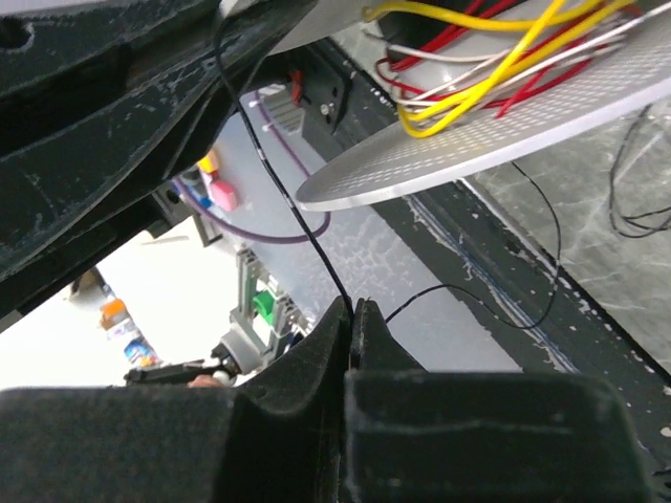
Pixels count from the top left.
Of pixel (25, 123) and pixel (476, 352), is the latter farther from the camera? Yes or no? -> Yes
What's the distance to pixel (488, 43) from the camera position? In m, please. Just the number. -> 0.161
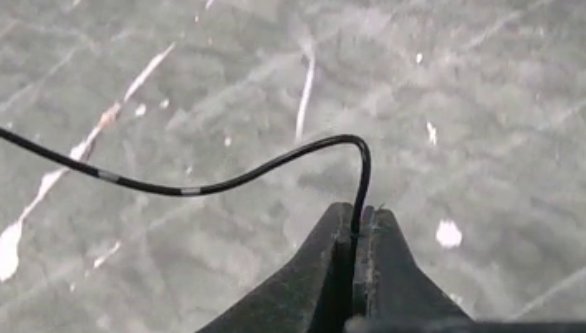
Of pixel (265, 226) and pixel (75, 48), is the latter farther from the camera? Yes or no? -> Yes
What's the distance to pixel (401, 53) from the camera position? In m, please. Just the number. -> 0.213
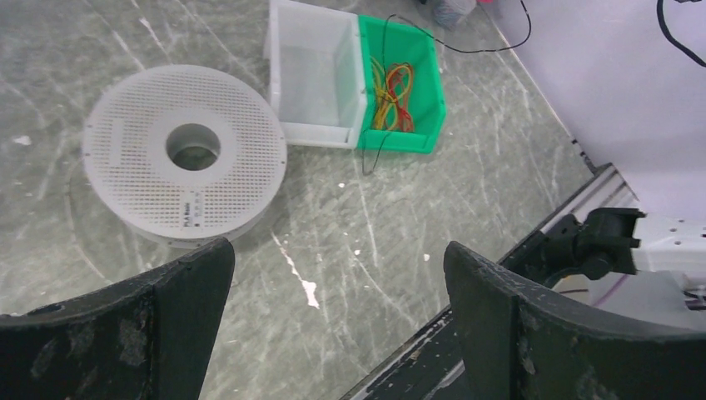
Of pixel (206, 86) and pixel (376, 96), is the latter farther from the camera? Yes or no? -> Yes
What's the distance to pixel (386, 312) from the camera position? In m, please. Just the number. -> 0.476
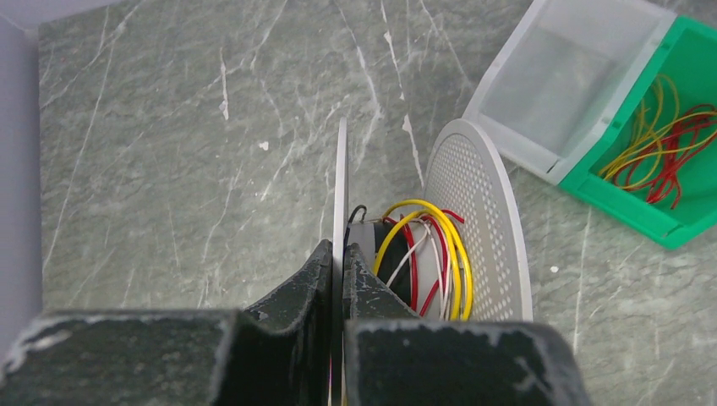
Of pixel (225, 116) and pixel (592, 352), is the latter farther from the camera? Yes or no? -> No
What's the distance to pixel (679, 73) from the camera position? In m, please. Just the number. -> 0.377
